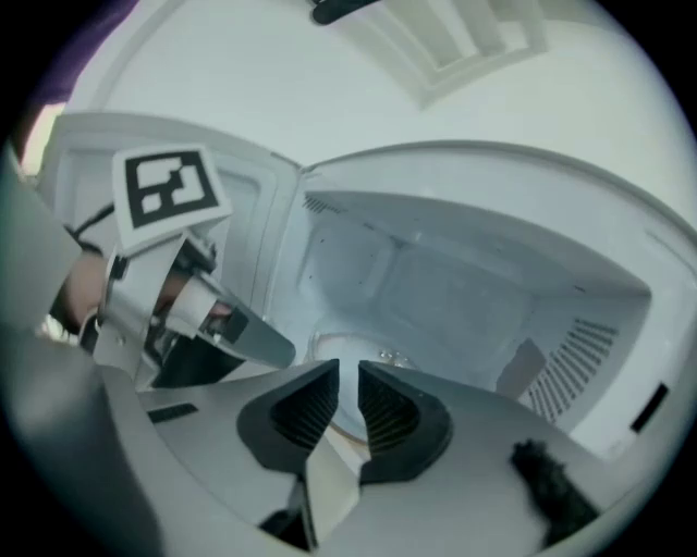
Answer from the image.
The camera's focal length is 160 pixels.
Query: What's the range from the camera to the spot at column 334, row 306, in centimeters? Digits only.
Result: 30.4
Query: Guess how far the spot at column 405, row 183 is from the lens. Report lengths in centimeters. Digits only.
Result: 7.8
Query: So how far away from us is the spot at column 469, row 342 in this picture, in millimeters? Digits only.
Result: 235
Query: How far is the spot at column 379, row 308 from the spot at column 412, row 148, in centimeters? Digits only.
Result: 33.6
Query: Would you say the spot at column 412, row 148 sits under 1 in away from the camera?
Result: nope
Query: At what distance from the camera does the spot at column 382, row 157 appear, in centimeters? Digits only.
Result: 9.0
